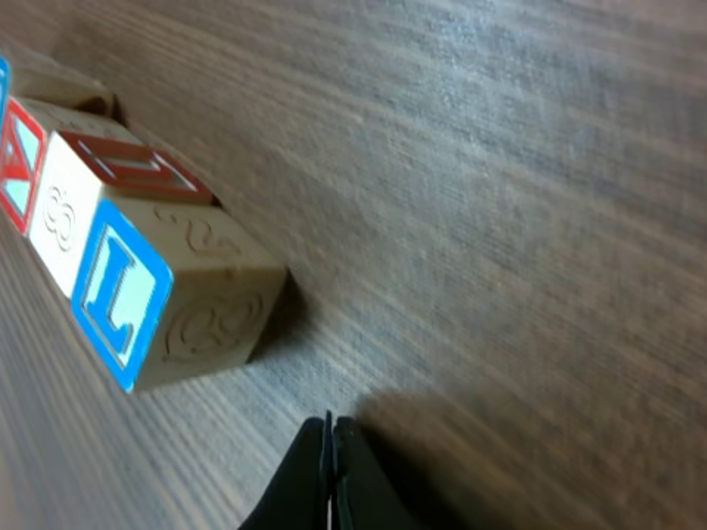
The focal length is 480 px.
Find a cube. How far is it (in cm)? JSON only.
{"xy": [181, 280], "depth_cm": 8.7}
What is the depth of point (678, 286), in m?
0.06
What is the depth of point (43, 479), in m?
0.19
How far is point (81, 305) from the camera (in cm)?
10.4
